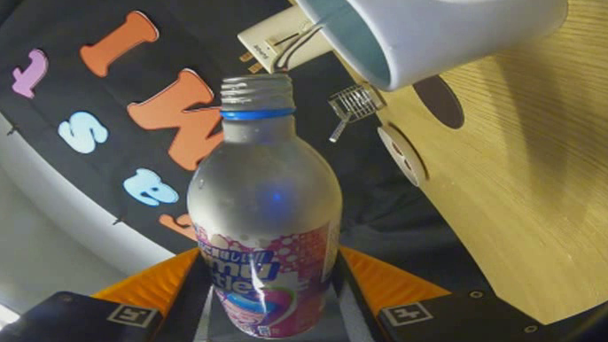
**Please work out how wide the bottle located at (265, 193) is. Measure in millimeters. Leave out the unit.**
60

**How far apart, point to point, are the bottle located at (265, 193) and the label located at (268, 271) in millimeters? Leave out the unit.**
38

**What's the z-distance of the label located at (268, 271) from the camera in millimeters? Leave out the unit.**
105

**The bottle located at (265, 193) — depth in millimeters? Leave out the unit.**
99

